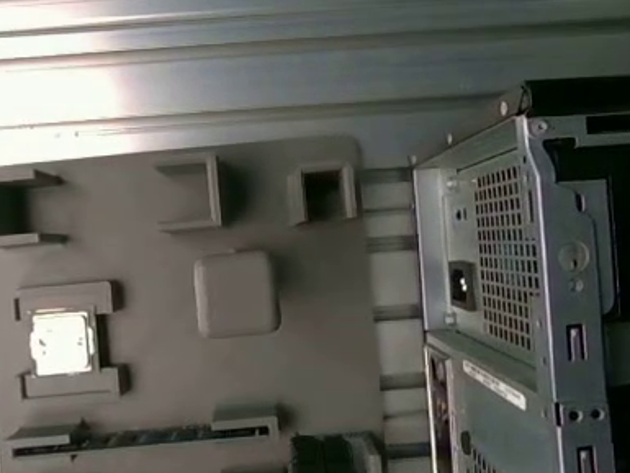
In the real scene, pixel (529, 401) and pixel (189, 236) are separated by 20.8 cm, point to point.
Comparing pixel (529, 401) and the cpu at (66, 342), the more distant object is the cpu at (66, 342).
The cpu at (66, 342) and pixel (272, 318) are 17.2 cm apart.
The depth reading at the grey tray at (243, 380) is 36.7 cm.
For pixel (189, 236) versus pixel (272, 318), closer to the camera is pixel (272, 318).
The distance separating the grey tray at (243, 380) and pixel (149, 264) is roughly 8.4 cm.
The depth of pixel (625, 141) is 21.5 cm.
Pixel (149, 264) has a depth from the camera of 36.4 cm.
